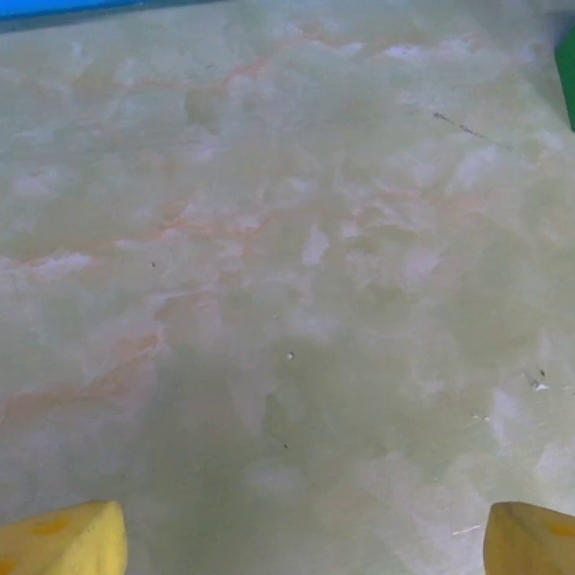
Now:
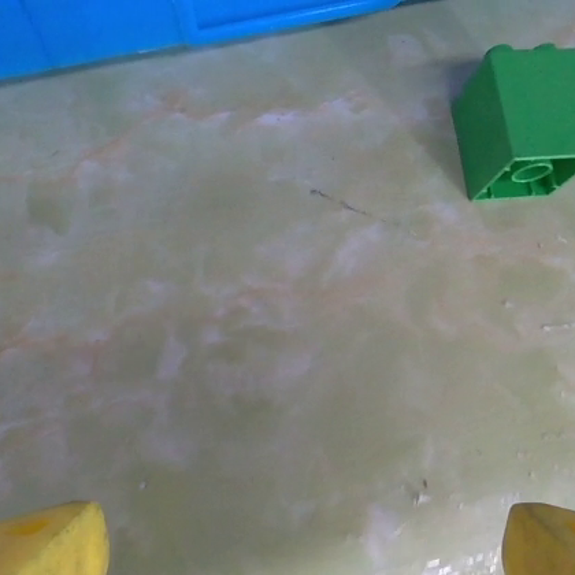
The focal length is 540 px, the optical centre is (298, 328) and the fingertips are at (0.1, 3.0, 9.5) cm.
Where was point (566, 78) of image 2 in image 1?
out of view
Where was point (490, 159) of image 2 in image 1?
out of view
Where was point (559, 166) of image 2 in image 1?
out of view
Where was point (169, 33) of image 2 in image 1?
out of view
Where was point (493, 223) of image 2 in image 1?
out of view
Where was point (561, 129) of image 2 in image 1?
out of view
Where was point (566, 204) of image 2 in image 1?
out of view
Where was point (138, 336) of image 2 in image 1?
[285, 226]
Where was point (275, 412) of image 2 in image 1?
[407, 301]
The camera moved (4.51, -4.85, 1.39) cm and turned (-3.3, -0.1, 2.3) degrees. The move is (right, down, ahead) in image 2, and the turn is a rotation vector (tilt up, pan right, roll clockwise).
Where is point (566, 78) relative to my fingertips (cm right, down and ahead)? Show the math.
Match in image 1: out of view, so can't triangulate
Depth by eye ≈ 17.3 cm
Right of the camera = (x - centre x) × depth / focal length = (566 - 298) × 17.3 / 540 = 8.6 cm
Down from the camera = (y - centre y) × depth / focal length = (78 - 328) × 17.3 / 540 = -8.0 cm
Offset = (right, down, depth) - fingertips = (8.6, -8.0, 17.3) - (0.1, 3.0, 9.5) = (8.5, -11.0, 7.8) cm
Between the fingers? no
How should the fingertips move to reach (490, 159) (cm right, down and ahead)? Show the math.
Match in image 1: out of view, so can't triangulate
Depth by eye ≈ 17.7 cm
Right of the camera = (x - centre x) × depth / focal length = (490 - 298) × 17.7 / 540 = 6.3 cm
Down from the camera = (y - centre y) × depth / focal length = (159 - 328) × 17.7 / 540 = -5.5 cm
Offset = (right, down, depth) - fingertips = (6.3, -5.5, 17.7) - (0.1, 3.0, 9.5) = (6.2, -8.5, 8.2) cm
Between the fingers? no
